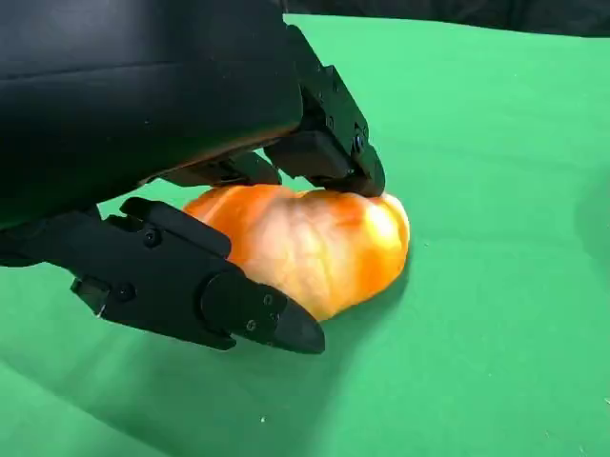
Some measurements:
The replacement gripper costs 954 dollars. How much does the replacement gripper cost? 954 dollars
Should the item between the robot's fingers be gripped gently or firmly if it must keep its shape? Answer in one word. Gently
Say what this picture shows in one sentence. A black robot gripper is closing around an orange and cream, bread-like object on a green surface.
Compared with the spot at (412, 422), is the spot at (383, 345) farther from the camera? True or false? true
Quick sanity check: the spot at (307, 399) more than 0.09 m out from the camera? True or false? true
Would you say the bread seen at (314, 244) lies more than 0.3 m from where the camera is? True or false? false
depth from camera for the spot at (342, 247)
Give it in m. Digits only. 0.144
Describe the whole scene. A black robotic hand with jointed fingers reaches in from the left and closes around a rounded orange and cream object that looks like a bread roll. The object rests on a bright green surface, and a dark strip runs along the top right edge.
